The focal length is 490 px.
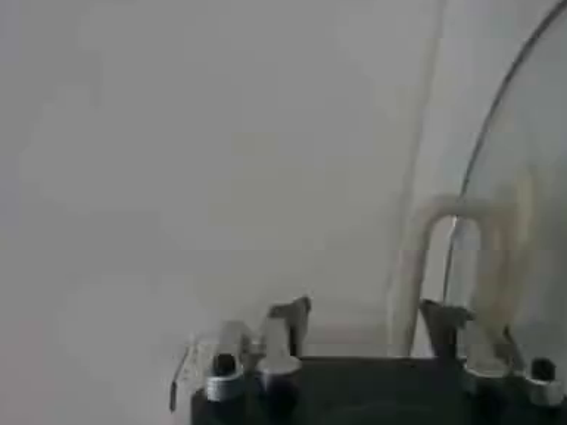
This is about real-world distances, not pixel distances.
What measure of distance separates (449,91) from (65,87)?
383 mm

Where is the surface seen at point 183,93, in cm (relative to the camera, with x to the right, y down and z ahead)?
(-10.0, -12.3, 51.1)

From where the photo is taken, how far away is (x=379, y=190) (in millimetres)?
523

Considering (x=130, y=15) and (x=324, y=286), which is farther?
(x=324, y=286)

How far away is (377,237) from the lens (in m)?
0.539

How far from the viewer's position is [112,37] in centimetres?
50.0

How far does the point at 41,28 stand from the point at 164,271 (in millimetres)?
278

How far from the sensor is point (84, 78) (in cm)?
51.5

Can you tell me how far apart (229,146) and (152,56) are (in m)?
0.116

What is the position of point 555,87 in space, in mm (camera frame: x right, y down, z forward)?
(127, -58, 209)

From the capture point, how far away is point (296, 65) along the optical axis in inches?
19.36

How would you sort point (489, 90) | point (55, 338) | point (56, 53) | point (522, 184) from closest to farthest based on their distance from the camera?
1. point (522, 184)
2. point (489, 90)
3. point (56, 53)
4. point (55, 338)

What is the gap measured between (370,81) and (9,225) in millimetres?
421

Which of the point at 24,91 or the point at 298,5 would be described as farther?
the point at 24,91

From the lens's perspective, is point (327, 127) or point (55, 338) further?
point (55, 338)

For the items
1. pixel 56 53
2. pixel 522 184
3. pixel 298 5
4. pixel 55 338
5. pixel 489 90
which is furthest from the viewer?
pixel 55 338

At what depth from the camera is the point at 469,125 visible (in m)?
0.344

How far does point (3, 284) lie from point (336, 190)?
39.0 cm

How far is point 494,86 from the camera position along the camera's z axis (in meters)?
0.300

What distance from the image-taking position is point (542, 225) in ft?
0.689

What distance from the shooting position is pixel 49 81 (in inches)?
20.43

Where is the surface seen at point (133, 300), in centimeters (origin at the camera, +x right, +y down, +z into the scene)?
(-16.8, 10.0, 58.6)

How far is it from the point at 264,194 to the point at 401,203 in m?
0.150
